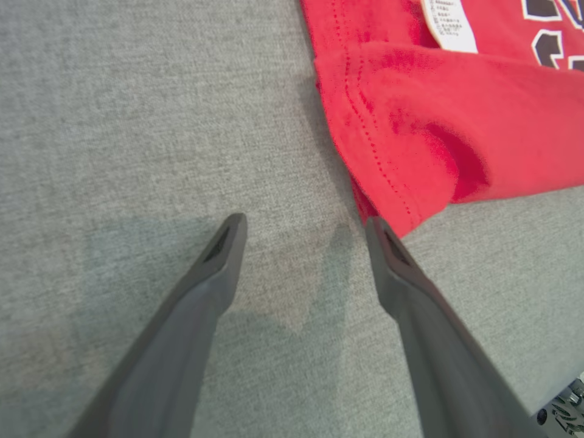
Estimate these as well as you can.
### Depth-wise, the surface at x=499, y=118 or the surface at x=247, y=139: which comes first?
The surface at x=247, y=139

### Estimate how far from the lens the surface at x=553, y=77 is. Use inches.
5.6 inches

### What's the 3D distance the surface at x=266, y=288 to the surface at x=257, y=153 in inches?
1.9 inches

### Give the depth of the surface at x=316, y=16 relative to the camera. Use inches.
4.3 inches

